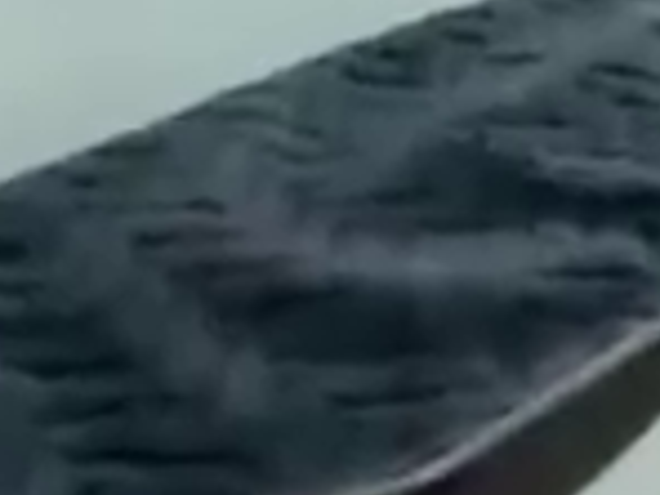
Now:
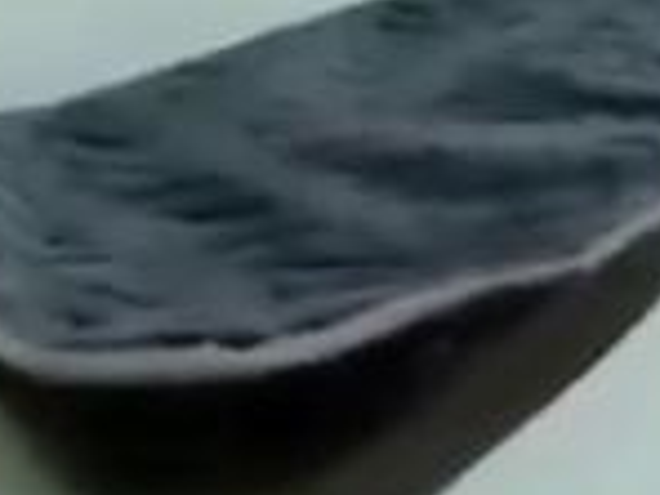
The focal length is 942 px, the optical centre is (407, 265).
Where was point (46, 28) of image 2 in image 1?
[155, 15]
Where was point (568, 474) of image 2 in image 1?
out of view
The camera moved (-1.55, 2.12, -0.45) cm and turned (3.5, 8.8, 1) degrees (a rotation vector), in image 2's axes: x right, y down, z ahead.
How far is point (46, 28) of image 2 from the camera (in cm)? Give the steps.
Same point in image 1: (155, 15)
Lens distortion: too large to triangulate
Depth ≈ 41.7 cm
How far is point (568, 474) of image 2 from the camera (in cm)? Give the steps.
Same point in image 1: out of view, so can't triangulate
Depth ≈ 16.8 cm
